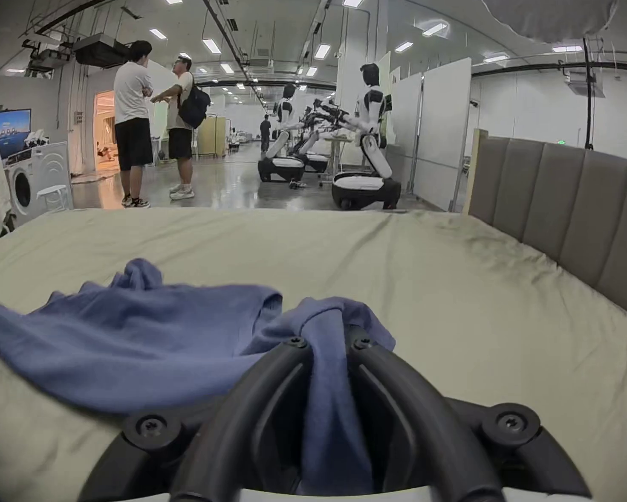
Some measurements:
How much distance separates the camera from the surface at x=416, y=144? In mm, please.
roughly 2894 mm
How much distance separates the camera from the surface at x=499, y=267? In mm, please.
roughly 474 mm
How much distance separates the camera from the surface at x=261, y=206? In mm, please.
roughly 2505 mm
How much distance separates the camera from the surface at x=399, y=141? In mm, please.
roughly 3335 mm
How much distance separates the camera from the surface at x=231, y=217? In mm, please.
roughly 716 mm
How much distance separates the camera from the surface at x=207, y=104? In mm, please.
roughly 2294 mm
